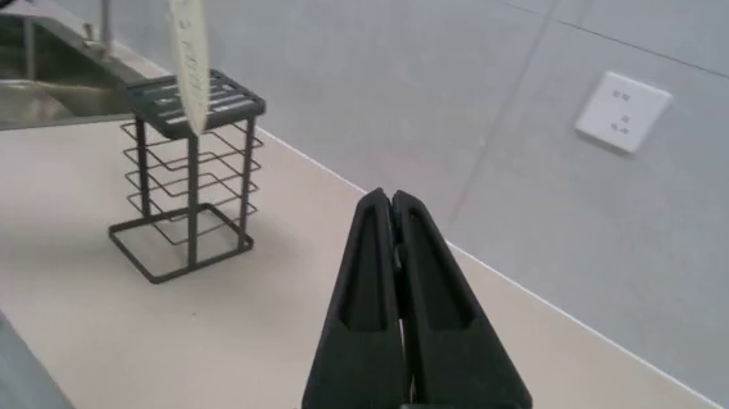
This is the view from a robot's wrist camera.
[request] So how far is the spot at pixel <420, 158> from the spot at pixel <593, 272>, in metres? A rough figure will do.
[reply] Looks like 0.32 m.
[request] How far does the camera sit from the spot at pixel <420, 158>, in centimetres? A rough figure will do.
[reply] 72 cm, roughly.
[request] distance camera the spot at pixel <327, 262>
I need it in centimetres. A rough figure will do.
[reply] Looks like 58 cm.
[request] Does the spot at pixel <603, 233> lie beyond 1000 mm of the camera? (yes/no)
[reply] no
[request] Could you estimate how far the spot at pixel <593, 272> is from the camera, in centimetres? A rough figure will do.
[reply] Estimated at 59 cm.
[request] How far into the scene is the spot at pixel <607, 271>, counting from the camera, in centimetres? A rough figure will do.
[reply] The camera is 58 cm from the spot at pixel <607, 271>.
